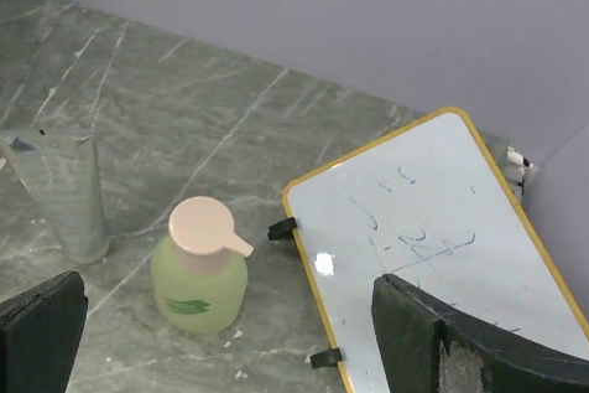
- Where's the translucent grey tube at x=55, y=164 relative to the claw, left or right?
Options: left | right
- left
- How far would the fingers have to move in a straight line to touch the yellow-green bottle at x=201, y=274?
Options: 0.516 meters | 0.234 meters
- 0.234 meters
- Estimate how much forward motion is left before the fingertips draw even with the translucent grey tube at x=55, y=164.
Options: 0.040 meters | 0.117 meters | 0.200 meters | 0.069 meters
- 0.200 meters
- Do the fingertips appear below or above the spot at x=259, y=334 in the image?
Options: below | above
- above
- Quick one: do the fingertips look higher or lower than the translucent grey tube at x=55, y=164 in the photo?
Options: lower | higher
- lower
